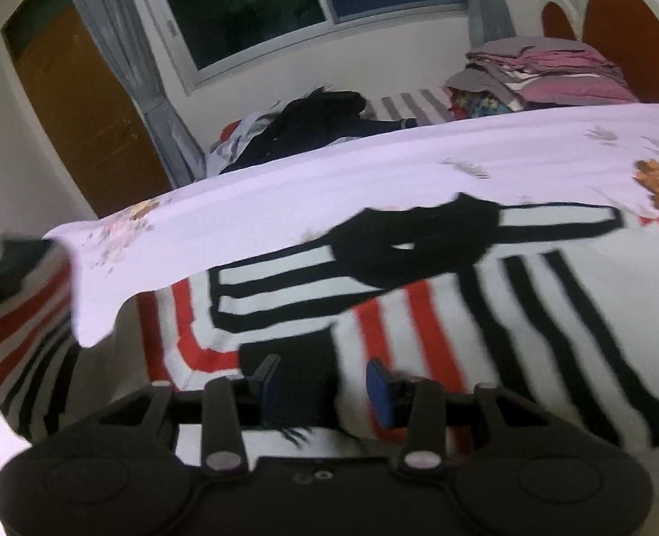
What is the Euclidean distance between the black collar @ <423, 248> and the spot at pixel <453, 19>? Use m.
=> approximately 1.747 m
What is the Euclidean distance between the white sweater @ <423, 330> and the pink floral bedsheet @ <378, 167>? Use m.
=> approximately 0.253 m
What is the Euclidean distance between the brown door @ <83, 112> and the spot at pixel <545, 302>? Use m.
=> approximately 2.498 m
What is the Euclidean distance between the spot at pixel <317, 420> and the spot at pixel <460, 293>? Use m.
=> approximately 0.123 m
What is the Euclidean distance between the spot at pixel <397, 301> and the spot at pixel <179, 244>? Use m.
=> approximately 0.315 m
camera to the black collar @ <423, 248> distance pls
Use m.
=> approximately 0.268 m
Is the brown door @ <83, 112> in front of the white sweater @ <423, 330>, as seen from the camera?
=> no
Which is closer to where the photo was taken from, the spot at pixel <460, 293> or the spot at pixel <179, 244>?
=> the spot at pixel <460, 293>
